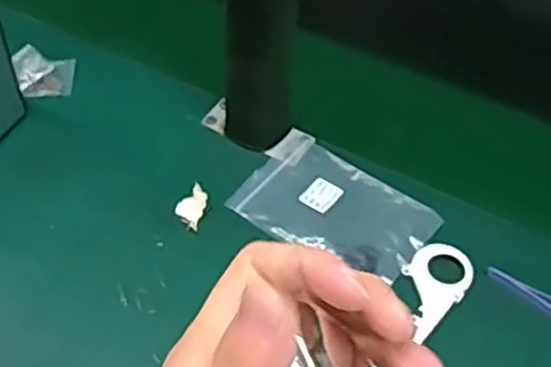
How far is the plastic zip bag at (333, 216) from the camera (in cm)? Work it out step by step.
Endpoints: (255, 170), (410, 262)
Physical span ≈ 14.8 cm
Span in the image = √((410 - 255)² + (262 - 170)²) = 180 px
Focal length ≈ 740 px
Depth = focal length × physical span / span in the image = 740 × 14.8 / 180 = 60.8 cm
